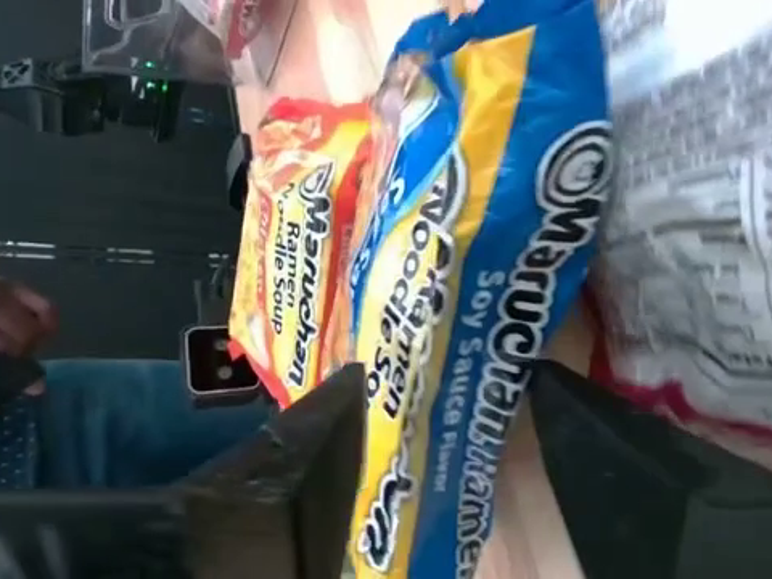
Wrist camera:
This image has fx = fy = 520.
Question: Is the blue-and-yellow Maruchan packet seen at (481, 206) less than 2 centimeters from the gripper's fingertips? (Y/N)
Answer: N

